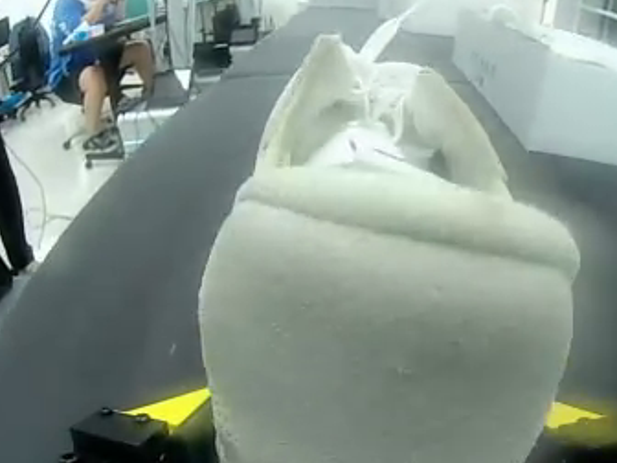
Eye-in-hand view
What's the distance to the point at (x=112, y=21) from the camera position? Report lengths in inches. The camera is 68.7 in from the point at (x=112, y=21).
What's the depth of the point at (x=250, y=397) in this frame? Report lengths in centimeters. About 6.3 cm from the camera.
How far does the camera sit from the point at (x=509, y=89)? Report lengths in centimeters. 35.0 cm, roughly.
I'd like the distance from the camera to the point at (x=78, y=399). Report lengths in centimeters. It's 14.0 cm away.
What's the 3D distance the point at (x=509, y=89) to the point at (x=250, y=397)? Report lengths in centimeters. Roughly 40.4 cm.
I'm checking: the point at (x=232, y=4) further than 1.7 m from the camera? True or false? true
